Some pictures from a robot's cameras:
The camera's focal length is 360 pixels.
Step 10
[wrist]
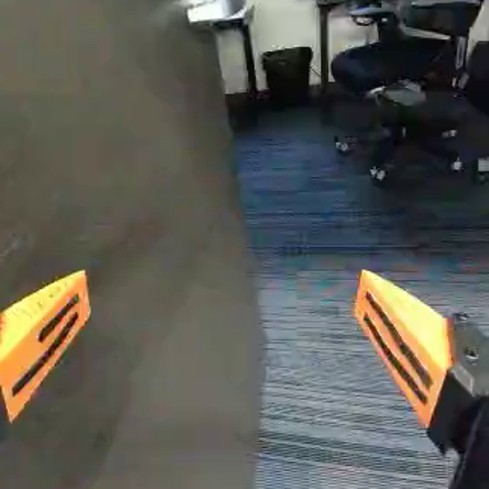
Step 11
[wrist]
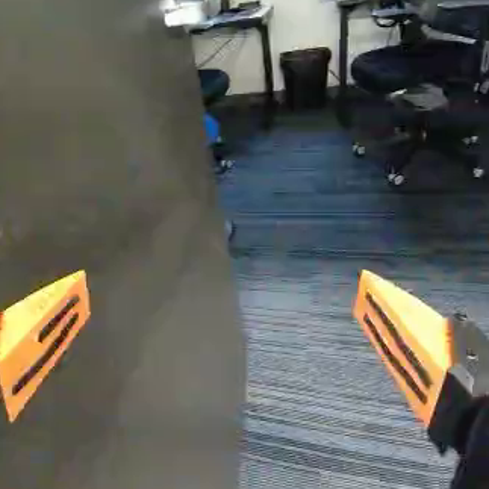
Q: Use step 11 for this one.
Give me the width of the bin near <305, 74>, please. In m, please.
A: ~0.31 m
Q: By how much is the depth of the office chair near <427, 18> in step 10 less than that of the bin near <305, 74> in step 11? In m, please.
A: 1.08 m
